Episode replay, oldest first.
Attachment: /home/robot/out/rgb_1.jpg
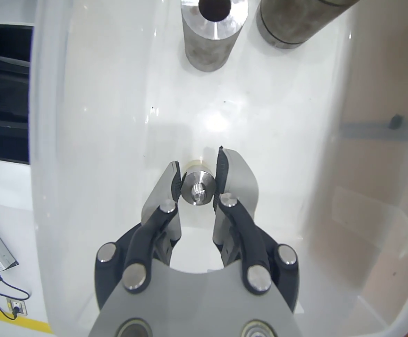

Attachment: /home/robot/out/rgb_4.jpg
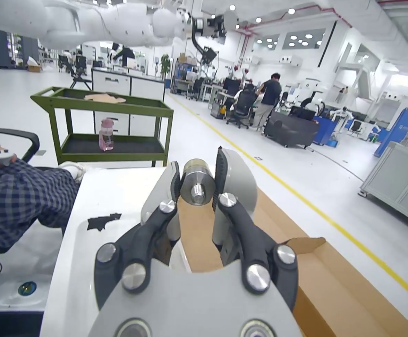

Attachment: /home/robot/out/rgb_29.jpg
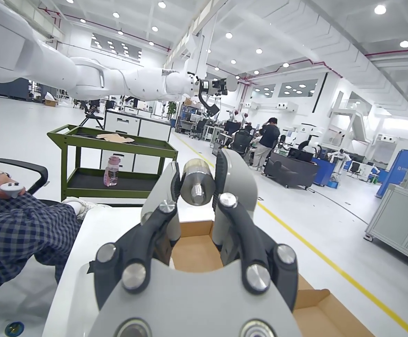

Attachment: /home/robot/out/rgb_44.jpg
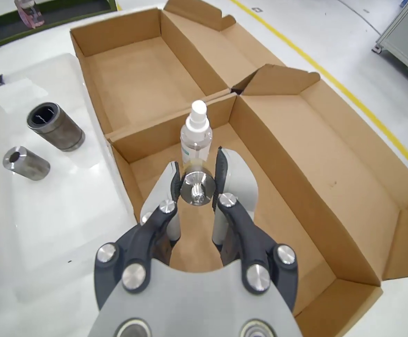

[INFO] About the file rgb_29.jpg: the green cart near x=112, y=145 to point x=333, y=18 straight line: 394.2 centimetres
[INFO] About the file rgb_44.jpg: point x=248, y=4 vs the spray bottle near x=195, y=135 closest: the spray bottle near x=195, y=135
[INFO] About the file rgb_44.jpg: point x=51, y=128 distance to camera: 22.8 centimetres
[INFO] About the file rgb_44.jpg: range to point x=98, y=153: 28.5 centimetres
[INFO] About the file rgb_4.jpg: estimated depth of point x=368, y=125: 471.7 centimetres
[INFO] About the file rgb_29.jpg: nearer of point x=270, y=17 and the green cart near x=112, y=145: the green cart near x=112, y=145
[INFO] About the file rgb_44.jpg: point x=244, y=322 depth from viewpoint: 4.8 centimetres
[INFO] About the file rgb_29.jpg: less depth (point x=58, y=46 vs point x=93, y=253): point x=93, y=253
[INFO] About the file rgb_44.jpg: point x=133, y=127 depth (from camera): 22.9 centimetres
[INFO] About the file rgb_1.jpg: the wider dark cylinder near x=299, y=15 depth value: 9.3 centimetres
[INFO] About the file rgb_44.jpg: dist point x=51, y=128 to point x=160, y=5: 54.0 centimetres
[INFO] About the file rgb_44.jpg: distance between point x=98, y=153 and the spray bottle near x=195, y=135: 20.5 centimetres
